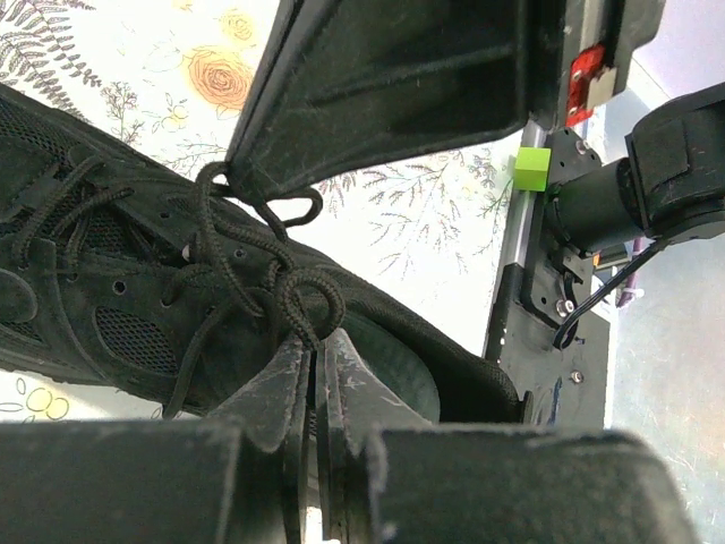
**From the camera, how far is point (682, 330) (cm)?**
51.0

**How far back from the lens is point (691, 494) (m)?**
0.442

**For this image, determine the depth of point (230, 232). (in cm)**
14.5

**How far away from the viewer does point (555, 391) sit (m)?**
0.371

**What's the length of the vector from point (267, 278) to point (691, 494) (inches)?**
18.6

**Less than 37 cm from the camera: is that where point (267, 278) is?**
yes

